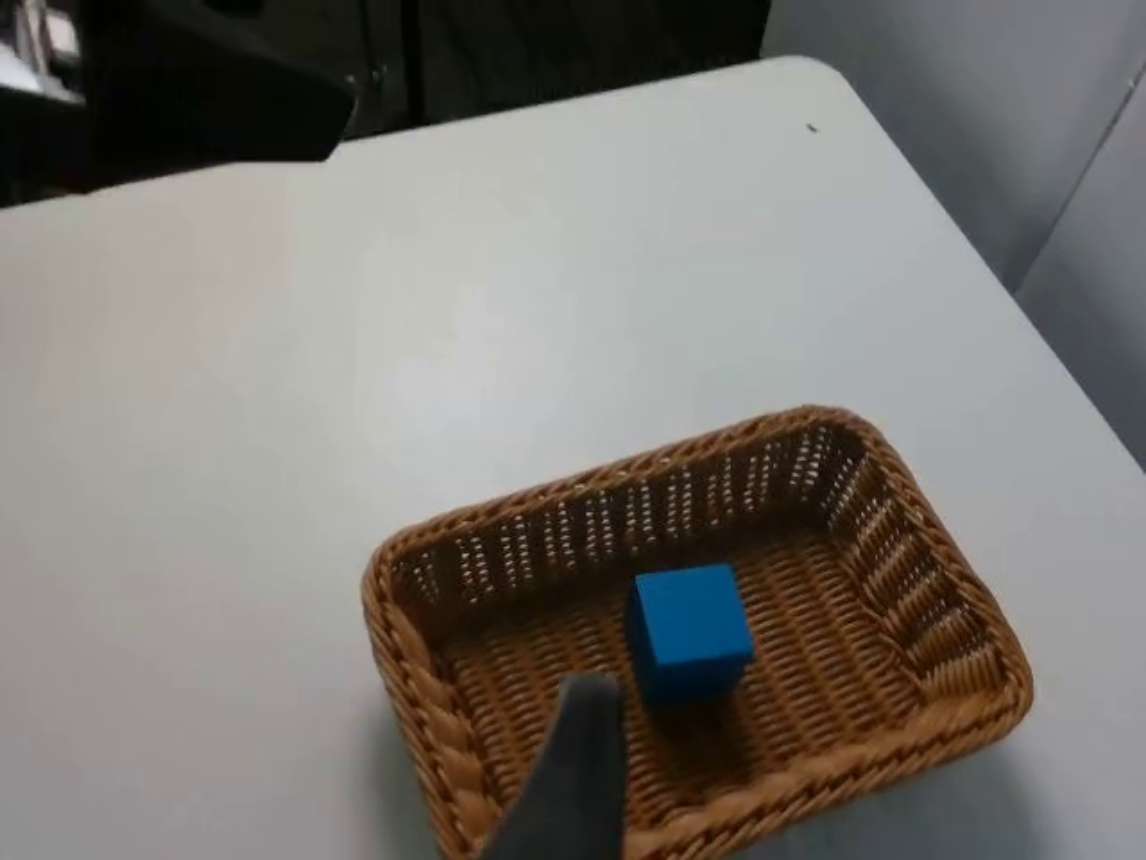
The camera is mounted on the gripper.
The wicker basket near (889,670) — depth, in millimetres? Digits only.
581
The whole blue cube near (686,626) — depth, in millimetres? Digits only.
522
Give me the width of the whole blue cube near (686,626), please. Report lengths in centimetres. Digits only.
5.9
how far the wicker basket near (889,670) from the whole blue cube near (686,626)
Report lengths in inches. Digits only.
5.2
